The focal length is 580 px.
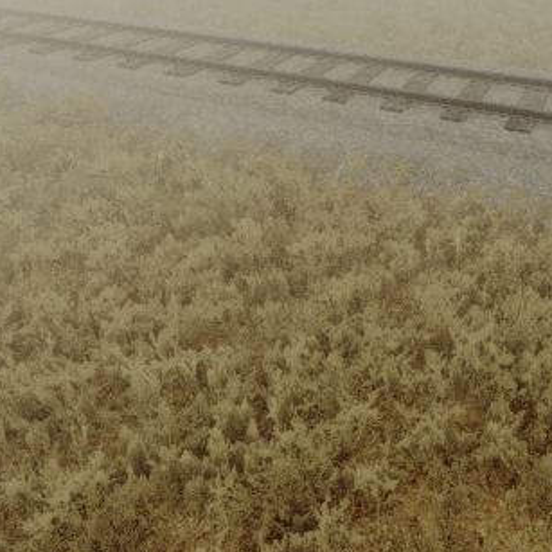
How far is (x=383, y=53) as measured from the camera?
484 inches

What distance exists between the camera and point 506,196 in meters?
7.35

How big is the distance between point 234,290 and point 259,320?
1.48 feet

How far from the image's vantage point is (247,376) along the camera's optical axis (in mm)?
5643

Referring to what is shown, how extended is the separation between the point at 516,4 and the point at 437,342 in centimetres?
1348

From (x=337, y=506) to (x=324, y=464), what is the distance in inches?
14.6

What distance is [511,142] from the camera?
8.09m

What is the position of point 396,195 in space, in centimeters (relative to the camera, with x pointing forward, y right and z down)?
(800, 171, -115)

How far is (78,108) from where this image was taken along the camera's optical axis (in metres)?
10.9

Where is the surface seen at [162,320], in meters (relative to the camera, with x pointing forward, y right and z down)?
(6.54, -1.11, 0.41)

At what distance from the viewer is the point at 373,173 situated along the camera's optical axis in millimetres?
8251

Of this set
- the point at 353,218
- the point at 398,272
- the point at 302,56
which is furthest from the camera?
the point at 302,56

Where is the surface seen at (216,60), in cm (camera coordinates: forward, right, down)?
(1184, -123, -449)

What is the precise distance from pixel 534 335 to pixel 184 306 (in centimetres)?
353

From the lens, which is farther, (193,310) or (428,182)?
(428,182)

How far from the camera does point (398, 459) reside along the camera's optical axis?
15.9 feet

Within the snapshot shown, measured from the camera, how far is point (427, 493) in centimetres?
489

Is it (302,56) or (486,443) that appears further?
(302,56)

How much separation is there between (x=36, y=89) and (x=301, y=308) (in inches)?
327

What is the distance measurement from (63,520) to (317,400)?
2.01 meters

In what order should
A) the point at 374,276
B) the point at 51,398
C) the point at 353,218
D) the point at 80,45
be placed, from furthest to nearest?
the point at 80,45 → the point at 353,218 → the point at 374,276 → the point at 51,398

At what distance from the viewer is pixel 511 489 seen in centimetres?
478

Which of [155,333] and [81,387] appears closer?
[81,387]
